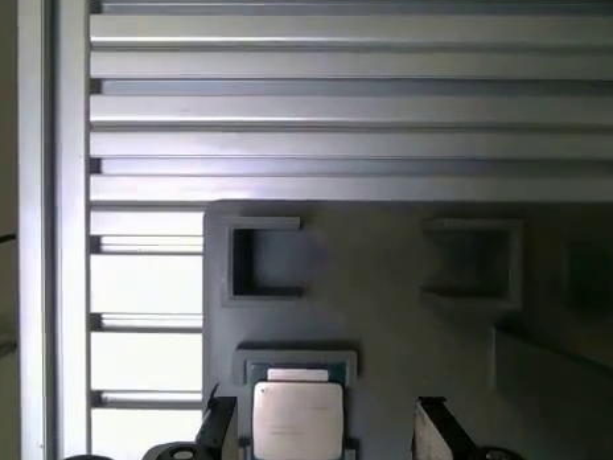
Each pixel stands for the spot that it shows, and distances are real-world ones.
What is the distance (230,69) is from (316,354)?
14.7 centimetres

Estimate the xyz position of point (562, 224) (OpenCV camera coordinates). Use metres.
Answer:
(0.126, -0.003, 0.262)

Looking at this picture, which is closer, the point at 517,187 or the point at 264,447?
the point at 264,447

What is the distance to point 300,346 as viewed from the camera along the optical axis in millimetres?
255

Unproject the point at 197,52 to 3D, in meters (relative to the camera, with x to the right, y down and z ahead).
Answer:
(-0.055, -0.089, 0.263)

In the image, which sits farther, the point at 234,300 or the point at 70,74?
the point at 70,74

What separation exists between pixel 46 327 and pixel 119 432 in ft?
0.216

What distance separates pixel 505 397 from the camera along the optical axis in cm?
25.8

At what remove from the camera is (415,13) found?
266 mm

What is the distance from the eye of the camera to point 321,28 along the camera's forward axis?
265 mm

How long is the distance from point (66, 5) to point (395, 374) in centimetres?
24.8

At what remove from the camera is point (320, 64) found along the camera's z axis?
0.264 meters

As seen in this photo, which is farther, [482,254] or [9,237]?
[9,237]

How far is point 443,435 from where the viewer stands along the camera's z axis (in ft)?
0.400

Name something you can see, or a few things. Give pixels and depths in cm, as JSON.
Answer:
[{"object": "cpu", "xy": [297, 424], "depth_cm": 24.0}, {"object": "tray", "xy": [390, 329], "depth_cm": 25.7}]

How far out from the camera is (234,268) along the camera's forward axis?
0.224 m

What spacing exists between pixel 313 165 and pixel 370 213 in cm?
3.7

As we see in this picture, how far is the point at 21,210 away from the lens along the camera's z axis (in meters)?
0.259
